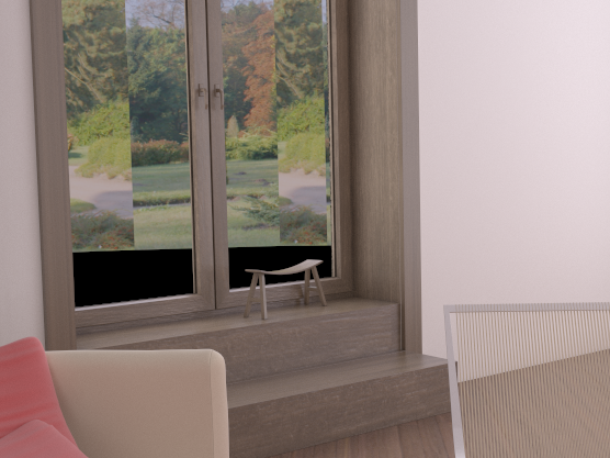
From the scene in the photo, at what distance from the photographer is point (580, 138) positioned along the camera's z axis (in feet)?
19.2

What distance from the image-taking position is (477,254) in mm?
5349

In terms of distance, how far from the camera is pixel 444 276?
5202 mm

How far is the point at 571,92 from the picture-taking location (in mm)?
5778

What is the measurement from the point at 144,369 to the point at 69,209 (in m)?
1.57

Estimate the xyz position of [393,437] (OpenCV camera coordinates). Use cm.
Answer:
(39, 92, 429)

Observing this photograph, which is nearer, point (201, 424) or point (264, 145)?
point (201, 424)

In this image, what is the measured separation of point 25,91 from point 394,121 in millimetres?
1950

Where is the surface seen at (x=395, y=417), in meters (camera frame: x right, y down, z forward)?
(0.42, 0.87, 4.48)

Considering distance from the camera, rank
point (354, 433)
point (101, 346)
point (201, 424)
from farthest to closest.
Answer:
1. point (354, 433)
2. point (101, 346)
3. point (201, 424)

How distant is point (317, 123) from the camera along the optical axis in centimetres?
510

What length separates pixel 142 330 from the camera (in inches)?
173

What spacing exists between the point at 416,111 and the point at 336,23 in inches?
25.3

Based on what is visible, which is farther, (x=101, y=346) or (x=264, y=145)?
(x=264, y=145)

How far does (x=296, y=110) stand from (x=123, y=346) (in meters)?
1.63

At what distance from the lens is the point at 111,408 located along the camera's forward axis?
96.6 inches

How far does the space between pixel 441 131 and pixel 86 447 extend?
3151 millimetres

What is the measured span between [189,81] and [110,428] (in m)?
2.48

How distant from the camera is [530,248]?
5616 mm

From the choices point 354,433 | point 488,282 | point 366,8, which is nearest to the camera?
point 354,433

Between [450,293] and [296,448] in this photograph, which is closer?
[296,448]

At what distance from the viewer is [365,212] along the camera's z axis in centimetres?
518

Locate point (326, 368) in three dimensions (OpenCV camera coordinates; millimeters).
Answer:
(102, 663, 4620)
